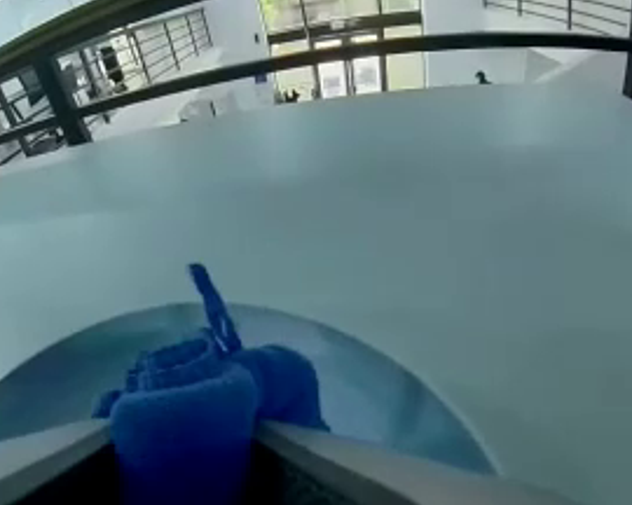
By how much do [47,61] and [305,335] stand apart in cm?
92.0

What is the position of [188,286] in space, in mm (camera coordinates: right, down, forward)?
(-90, 25, 242)

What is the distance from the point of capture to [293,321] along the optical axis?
0.169 m

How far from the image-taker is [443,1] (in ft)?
20.051

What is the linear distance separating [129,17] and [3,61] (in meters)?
0.385

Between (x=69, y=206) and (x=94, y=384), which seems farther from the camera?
(x=69, y=206)

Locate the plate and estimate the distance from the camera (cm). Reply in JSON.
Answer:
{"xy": [385, 389], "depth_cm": 15.2}

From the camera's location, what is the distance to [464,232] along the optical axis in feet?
0.889

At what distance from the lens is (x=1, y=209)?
1.263 feet

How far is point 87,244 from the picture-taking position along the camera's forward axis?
0.292 m

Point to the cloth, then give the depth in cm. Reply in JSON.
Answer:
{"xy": [186, 466], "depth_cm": 7.5}

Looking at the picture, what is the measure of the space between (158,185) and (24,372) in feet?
0.917

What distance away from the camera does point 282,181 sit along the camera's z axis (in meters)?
0.353

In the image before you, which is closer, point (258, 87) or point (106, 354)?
point (106, 354)

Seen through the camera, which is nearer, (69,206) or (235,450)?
(235,450)

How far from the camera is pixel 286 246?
0.271m

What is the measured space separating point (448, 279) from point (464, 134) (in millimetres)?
242

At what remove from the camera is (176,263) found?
0.859 ft

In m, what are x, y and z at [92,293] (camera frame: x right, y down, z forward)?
(-0.172, 0.034, 0.236)
